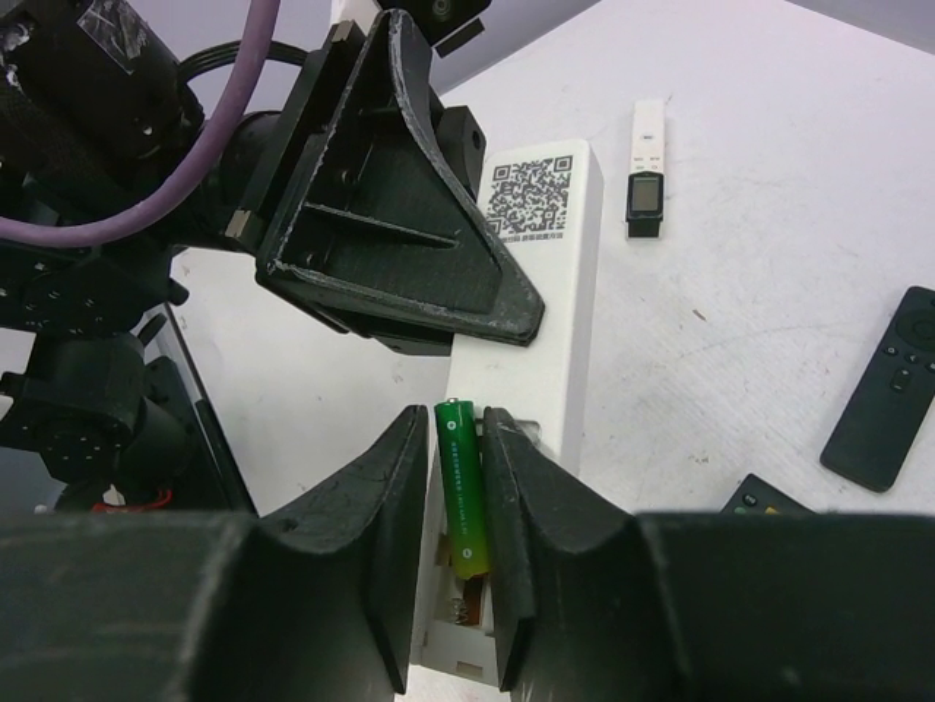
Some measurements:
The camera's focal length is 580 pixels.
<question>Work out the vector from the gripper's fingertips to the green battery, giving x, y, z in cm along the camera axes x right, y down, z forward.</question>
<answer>[0.2, 1.3, -1.3]</answer>
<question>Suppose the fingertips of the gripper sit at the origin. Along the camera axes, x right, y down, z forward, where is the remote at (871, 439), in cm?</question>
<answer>[24.7, 3.5, 19.1]</answer>
